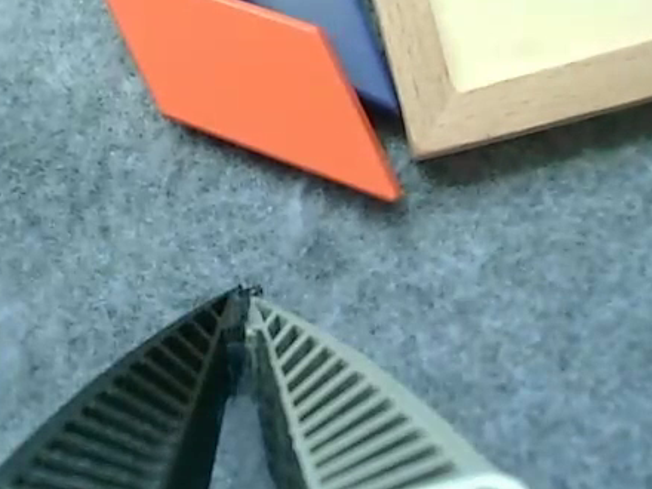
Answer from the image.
The camera sees the surface at [346, 157] at a depth of 11.6 centimeters.
When the surface at [91, 89] and the surface at [30, 488] are compared by camera distance, the farther is the surface at [91, 89].
From where the picture was taken, the surface at [434, 454] is about 8.7 centimeters away.
The surface at [30, 488] lies at a distance from the orange parallelogram at [243, 71] of about 7.3 centimeters.
The surface at [145, 156] appears at a camera distance of 13.3 centimeters.
The z-distance from the camera to the orange parallelogram at [243, 71] is 11.7 centimeters.
The estimated depth of the surface at [21, 344] from the camera is 13.6 centimeters.
In this image, the depth of the surface at [239, 14] is roughly 11.4 centimeters.
